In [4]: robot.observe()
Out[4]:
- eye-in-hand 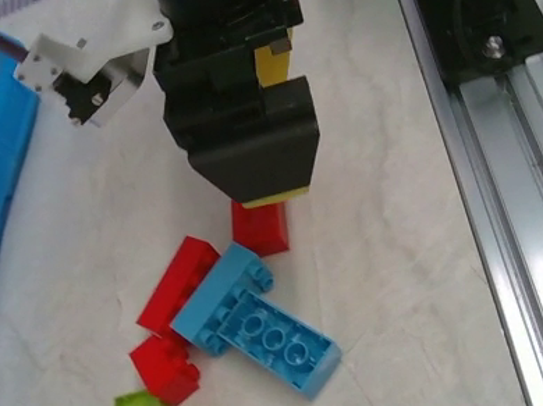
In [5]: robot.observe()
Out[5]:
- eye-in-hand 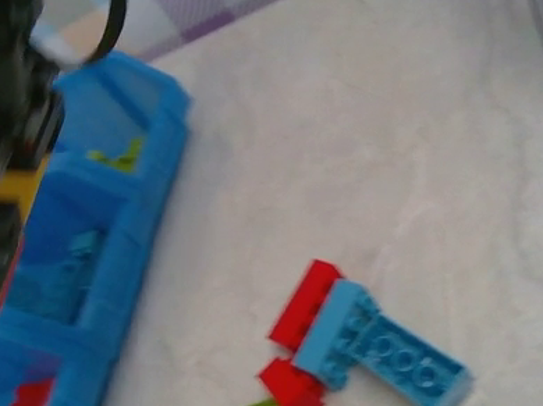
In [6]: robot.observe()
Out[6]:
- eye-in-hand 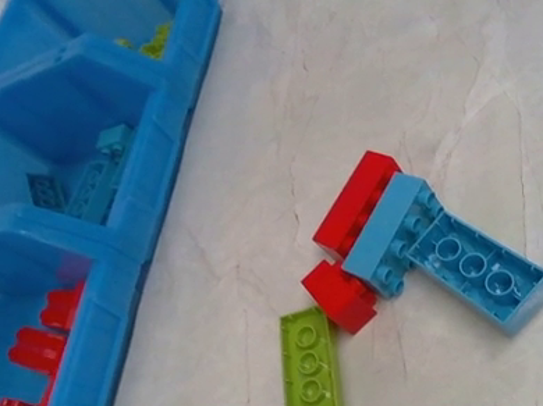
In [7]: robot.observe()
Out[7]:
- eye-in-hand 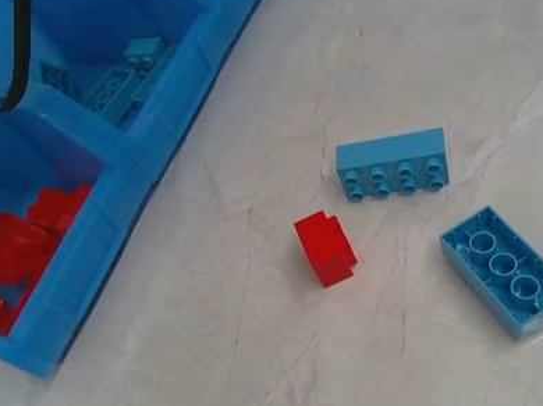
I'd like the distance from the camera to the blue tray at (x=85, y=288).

35.3 centimetres

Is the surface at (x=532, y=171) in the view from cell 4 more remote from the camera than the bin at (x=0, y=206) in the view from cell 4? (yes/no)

no

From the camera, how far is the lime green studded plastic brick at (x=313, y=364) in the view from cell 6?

30.3 centimetres

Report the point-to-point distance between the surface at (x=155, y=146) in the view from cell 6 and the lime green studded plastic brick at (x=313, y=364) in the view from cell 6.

22.2 centimetres

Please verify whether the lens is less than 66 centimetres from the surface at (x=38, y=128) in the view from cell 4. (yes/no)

yes

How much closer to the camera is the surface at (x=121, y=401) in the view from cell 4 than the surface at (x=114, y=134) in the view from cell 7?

5.0 centimetres

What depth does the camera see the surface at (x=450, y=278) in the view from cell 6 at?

28.1 centimetres

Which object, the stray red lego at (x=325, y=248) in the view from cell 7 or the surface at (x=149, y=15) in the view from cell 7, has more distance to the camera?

the surface at (x=149, y=15) in the view from cell 7

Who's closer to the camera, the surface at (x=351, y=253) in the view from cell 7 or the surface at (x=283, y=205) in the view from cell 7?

the surface at (x=351, y=253) in the view from cell 7

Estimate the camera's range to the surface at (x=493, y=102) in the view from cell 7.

36.1 centimetres

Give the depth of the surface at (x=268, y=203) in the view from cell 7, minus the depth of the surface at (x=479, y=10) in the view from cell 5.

-11.7 centimetres

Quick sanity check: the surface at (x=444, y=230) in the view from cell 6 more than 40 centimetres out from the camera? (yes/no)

no

